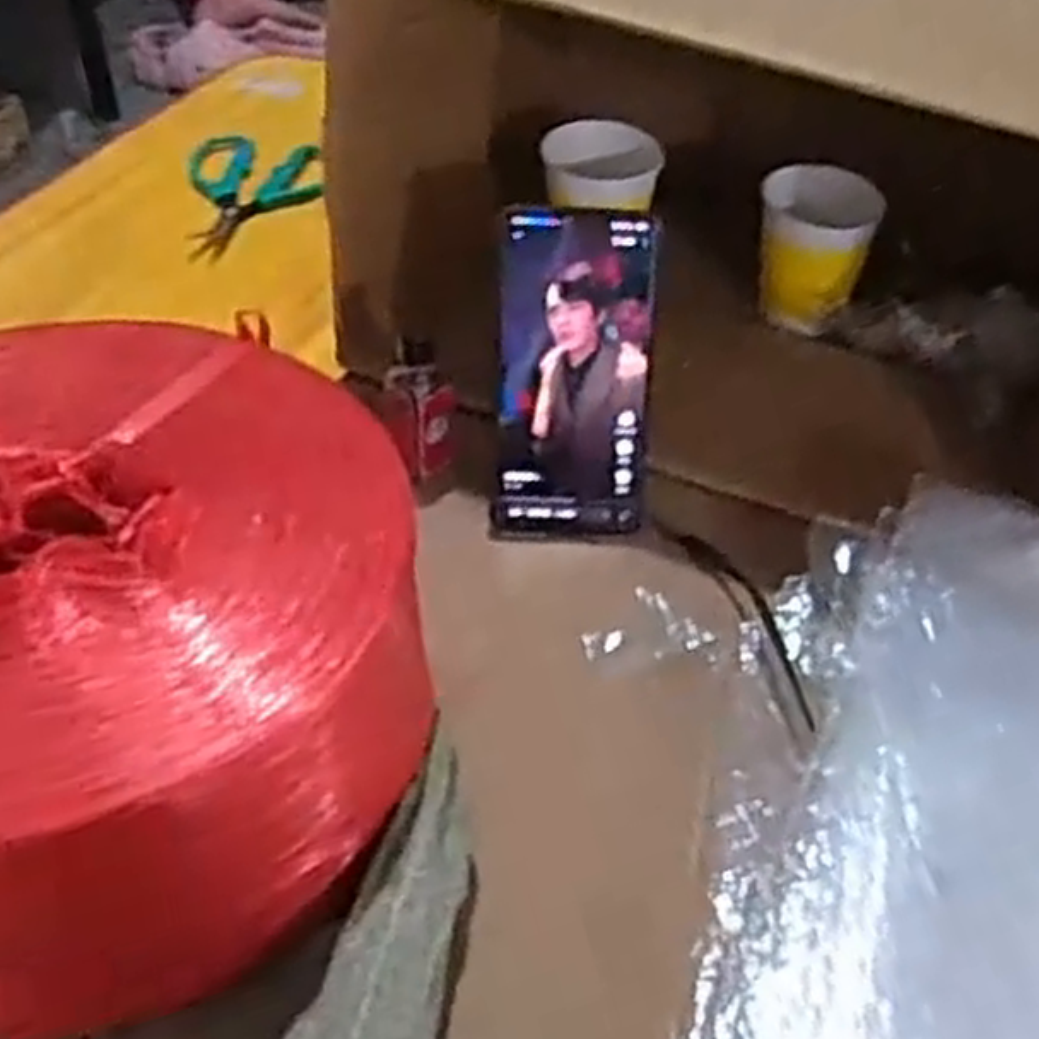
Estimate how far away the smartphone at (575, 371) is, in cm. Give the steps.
Edges: (581, 211), (570, 535)
Actual size across the view ≈ 15.7 cm
Apparent size = √((581 - 570)² + (535 - 211)²) = 324 px
Focal length ≈ 1300 px
Depth = focal length × actual size / apparent size = 1300 × 15.7 / 324 = 63.0 cm
